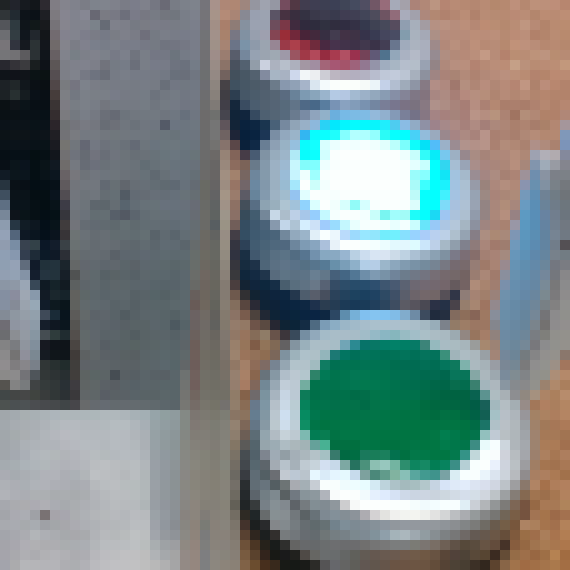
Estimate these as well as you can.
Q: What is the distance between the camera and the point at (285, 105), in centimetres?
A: about 34.2 centimetres
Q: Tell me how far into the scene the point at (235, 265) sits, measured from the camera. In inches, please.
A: about 12.7 inches
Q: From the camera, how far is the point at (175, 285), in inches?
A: about 61.3 inches
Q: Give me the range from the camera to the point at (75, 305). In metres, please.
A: about 1.567 metres
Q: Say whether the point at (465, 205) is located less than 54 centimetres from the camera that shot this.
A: yes
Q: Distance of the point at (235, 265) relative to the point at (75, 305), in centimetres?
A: about 127.8 centimetres
